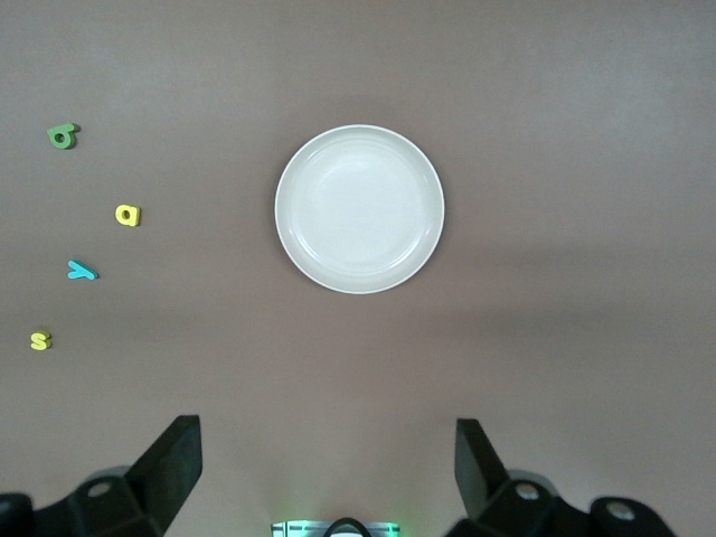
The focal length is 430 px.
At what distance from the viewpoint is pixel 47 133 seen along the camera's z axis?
0.50 meters

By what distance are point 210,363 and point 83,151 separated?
30.5 cm

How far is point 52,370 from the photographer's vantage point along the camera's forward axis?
0.59 meters

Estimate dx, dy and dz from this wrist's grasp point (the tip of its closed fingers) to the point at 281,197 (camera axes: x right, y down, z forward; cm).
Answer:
(-8.2, -14.5, 34.2)

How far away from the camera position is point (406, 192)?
51.7cm

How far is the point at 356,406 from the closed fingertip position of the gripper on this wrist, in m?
0.46

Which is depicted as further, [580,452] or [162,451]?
[580,452]

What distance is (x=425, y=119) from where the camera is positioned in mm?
503

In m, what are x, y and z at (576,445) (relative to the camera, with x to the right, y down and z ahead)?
(0.313, 0.254, 0.622)

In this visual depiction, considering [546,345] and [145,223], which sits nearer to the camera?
[145,223]

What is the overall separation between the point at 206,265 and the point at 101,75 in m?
0.24

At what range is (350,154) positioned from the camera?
0.51m

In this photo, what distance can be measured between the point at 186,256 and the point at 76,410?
11.28 inches

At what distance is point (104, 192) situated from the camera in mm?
523

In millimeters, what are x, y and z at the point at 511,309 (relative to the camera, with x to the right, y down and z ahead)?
(197, 51, 565)

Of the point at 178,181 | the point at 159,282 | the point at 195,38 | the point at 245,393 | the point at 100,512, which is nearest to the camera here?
the point at 100,512

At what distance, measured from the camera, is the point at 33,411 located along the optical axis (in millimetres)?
605

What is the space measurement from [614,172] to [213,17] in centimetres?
49.9

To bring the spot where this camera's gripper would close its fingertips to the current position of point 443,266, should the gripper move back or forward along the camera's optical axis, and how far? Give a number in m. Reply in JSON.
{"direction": "forward", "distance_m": 0.386}

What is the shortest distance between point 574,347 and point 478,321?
0.454 ft

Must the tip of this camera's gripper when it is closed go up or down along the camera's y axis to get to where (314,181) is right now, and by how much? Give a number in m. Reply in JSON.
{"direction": "up", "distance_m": 0.165}

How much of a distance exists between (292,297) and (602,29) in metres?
0.48

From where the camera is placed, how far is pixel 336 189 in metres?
0.52

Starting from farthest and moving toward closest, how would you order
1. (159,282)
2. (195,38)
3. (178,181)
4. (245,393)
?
1. (245,393)
2. (159,282)
3. (178,181)
4. (195,38)

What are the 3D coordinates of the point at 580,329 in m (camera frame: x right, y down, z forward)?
(0.292, 0.079, 0.573)

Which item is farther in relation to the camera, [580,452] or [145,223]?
[580,452]

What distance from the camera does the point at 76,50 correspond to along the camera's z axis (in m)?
0.48
